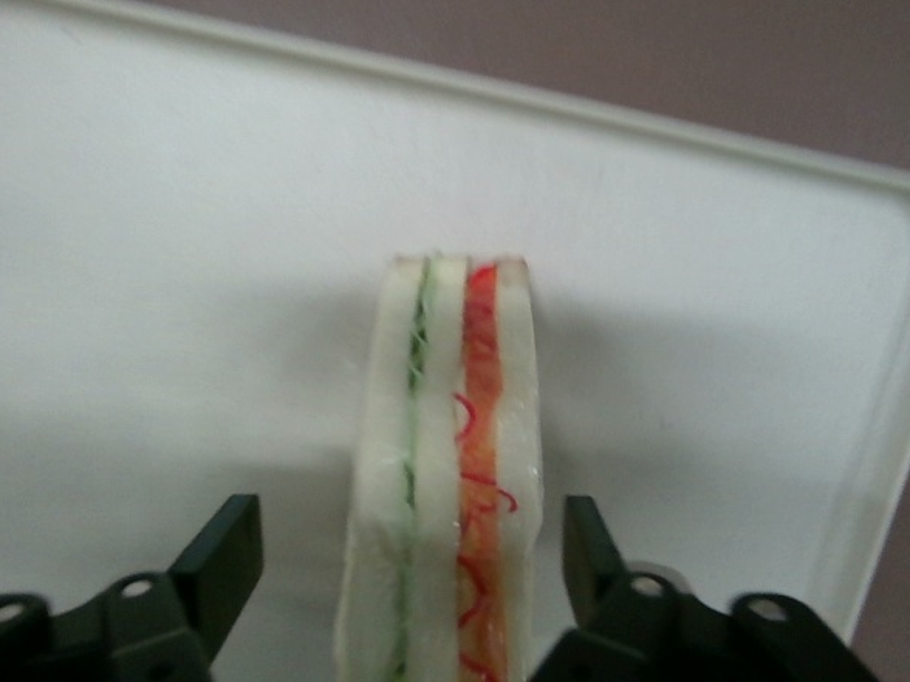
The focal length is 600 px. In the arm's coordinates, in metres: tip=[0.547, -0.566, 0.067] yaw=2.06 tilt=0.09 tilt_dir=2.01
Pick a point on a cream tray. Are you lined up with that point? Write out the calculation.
Cream tray: pixel (164, 249)
Going straight down, the gripper lands at: (416, 510)
Error right in the picture ≈ -0.082 m
Error up in the picture ≈ 0.069 m
Picture right, in the arm's axes = (cos(yaw), sin(yaw)) = (cos(2.06), sin(2.06)) = (-0.470, 0.883)
Picture up, in the arm's axes = (-sin(yaw), cos(yaw)) = (-0.883, -0.470)
Move = error right × picture right + error up × picture up = -0.082 × (-0.470, 0.883) + 0.069 × (-0.883, -0.470) = (-0.022, -0.105) m
Target = tip + move = (0.547, -0.566) + (-0.022, -0.105) = (0.525, -0.671) m
Length of the move = √((-0.022)² + (-0.105)²) = 0.107 m
Lined up (within 0.02 m)? 0.107 ≥ 0.02, so no
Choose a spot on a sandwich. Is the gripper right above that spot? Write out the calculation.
Sandwich: pixel (444, 467)
Going straight down, the gripper lands at: (416, 510)
Error right in the picture ≈ 0.006 m
Error up in the picture ≈ 0.018 m
Picture right, in the arm's axes = (cos(yaw), sin(yaw)) = (cos(2.06), sin(2.06)) = (-0.470, 0.883)
Picture up, in the arm's axes = (-sin(yaw), cos(yaw)) = (-0.883, -0.470)
Move = error right × picture right + error up × picture up = 0.006 × (-0.470, 0.883) + 0.018 × (-0.883, -0.470) = (-0.019, -0.003) m
Target = tip + move = (0.547, -0.566) + (-0.019, -0.003) = (0.528, -0.569) m
Length of the move = √((-0.019)² + (-0.003)²) = 0.019 m
Lined up (within 0.02 m)? 0.019 < 0.02, so yes
